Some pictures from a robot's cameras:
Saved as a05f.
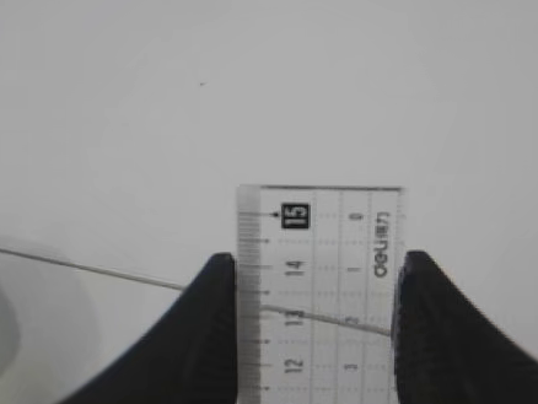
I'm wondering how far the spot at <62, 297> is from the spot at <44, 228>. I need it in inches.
roughly 2.2 inches
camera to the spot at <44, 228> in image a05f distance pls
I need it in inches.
roughly 14.7 inches
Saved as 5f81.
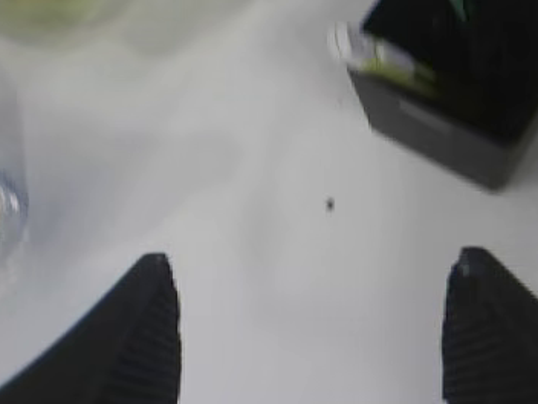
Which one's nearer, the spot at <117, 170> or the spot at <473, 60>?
the spot at <473, 60>
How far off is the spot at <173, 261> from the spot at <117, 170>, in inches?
roughly 2.4 inches
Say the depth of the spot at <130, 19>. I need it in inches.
roughly 16.9 inches
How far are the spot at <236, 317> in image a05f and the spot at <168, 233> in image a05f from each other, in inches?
roughly 9.9 inches
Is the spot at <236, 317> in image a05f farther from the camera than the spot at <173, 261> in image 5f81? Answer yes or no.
no
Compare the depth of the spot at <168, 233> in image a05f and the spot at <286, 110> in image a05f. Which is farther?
the spot at <286, 110> in image a05f
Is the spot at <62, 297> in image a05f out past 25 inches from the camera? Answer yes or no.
no
